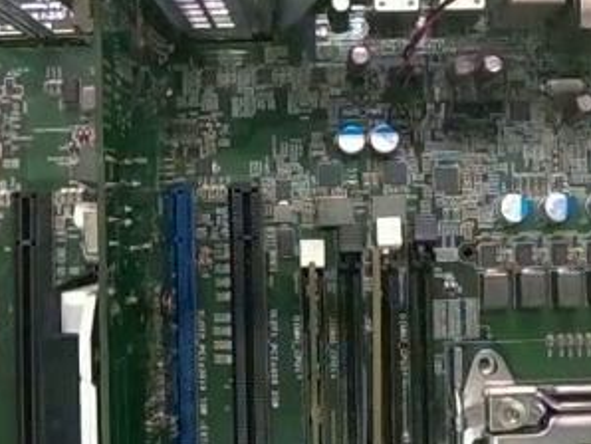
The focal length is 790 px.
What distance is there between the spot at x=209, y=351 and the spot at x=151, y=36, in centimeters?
9 cm.
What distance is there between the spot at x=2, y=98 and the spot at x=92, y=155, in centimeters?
3 cm.
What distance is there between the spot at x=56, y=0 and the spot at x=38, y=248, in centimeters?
7 cm.
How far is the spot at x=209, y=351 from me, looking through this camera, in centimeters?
23 cm.
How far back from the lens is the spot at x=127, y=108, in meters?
0.17 m.
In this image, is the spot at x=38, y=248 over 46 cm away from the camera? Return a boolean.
False
